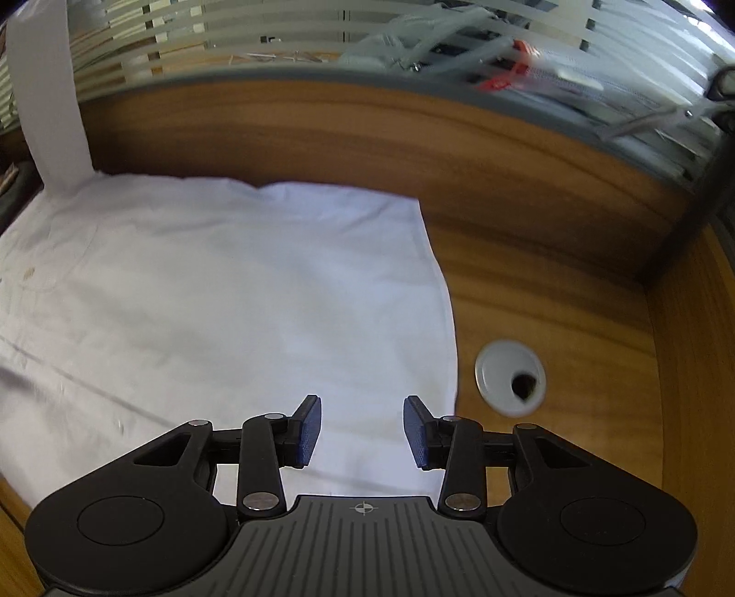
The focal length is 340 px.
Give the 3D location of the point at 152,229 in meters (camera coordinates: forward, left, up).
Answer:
(0.272, 0.195, 0.084)

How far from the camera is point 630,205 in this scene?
0.22 meters

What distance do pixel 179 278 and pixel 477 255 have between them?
24.1 centimetres

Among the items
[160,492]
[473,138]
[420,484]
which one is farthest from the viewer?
[473,138]

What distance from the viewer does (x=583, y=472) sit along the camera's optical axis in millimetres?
58

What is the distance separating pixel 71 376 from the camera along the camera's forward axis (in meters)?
0.20

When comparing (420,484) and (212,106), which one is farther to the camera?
(212,106)

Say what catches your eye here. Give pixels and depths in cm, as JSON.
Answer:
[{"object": "desk", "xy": [551, 285], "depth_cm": 25.3}]

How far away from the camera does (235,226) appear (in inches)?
10.61

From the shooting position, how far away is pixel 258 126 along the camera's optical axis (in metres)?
0.27

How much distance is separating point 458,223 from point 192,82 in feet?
0.93

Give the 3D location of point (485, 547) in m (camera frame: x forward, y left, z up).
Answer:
(0.043, -0.020, -0.036)

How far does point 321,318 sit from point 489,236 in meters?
0.17

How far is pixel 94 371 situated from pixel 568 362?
35.6cm

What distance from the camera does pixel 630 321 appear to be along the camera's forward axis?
0.776ft

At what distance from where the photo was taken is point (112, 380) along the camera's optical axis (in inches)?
7.82

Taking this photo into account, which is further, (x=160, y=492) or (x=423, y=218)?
(x=423, y=218)

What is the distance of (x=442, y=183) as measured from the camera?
27.7 centimetres
